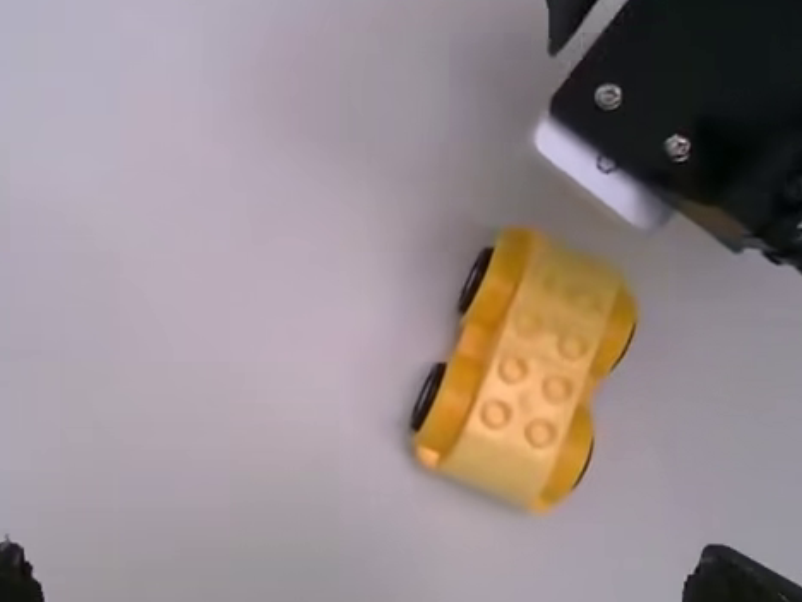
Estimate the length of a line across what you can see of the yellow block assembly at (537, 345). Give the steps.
Real size ≈ 8.7 cm
Edges: (479, 488), (575, 255)
Size in pixels = √((575 - 479)² + (488 - 255)²) = 252 px
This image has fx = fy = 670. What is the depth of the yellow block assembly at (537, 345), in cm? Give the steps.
Distance from the camera = focal length · real size / size in pixels = 670 · 8.7 / 252 = 23.1 cm
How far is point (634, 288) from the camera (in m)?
0.270
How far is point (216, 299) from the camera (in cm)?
26.2
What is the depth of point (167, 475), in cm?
24.9
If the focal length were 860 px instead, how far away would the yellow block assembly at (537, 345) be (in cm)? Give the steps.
Distance from the camera = focal length · real size / size in pixels = 860 · 8.7 / 252 = 29.7 cm
